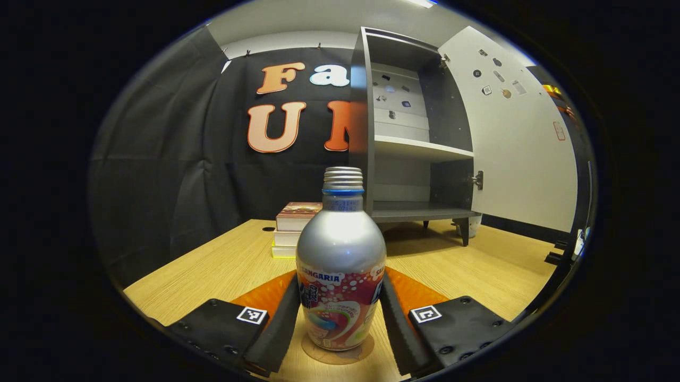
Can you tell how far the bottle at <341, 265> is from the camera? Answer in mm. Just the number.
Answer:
87
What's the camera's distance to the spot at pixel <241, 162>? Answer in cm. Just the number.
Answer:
79.1
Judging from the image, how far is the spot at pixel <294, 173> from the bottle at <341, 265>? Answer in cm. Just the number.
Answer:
76.4
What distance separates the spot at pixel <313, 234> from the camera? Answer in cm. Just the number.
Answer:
10.1
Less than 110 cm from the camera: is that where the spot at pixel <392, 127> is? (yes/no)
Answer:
Yes
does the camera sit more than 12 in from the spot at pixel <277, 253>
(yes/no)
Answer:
Yes
